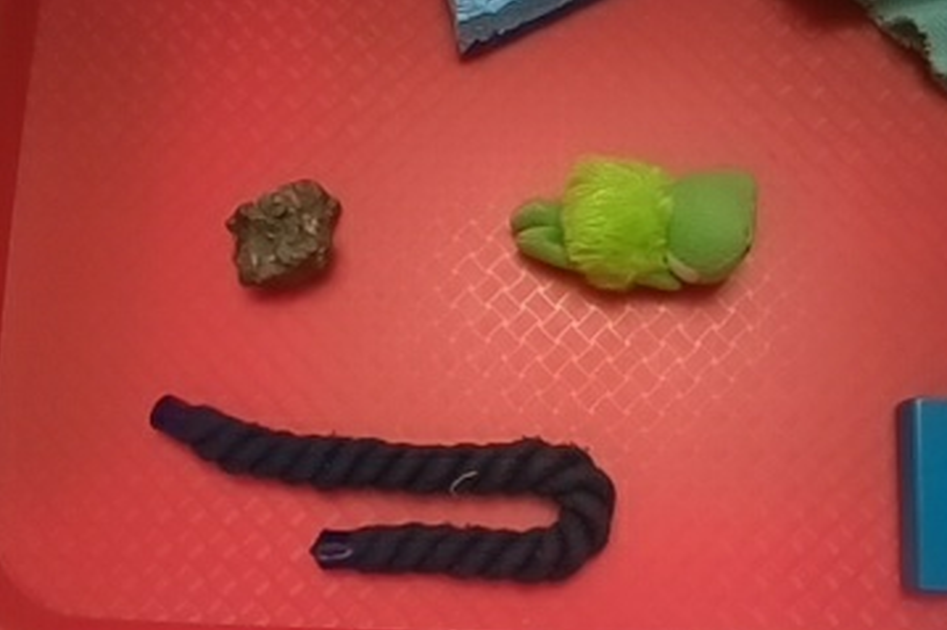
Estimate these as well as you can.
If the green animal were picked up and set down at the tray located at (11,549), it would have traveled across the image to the left.
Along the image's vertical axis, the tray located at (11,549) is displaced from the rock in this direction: down.
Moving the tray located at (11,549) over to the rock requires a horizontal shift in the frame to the right.
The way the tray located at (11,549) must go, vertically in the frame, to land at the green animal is up.
